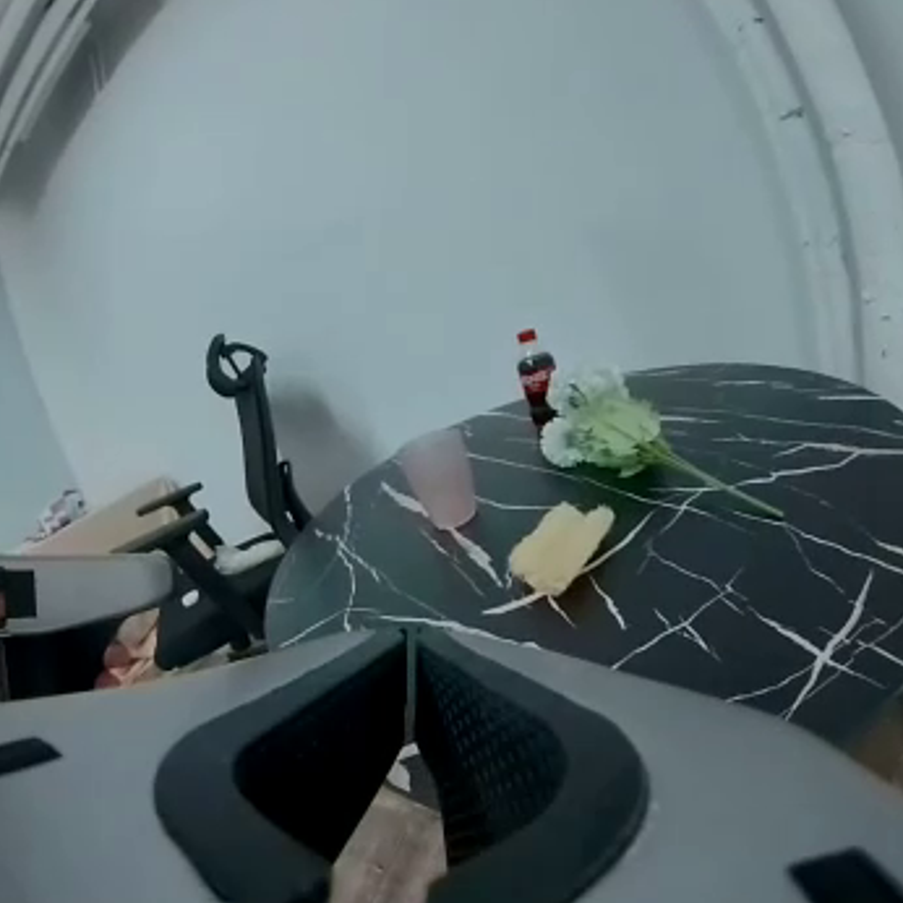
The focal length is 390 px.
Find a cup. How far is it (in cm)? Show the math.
Position in the image: (434, 463)
Edge pixels: (413, 495), (472, 465)
Size in the image = √((472 - 413)² + (495 - 465)²) = 66 px
True size ≈ 7.3 cm
Depth = focal length × true size / size in the image = 390 × 7.3 / 66 = 43.1 cm
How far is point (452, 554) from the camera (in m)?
0.390
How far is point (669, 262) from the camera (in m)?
0.777
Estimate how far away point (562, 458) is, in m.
0.465
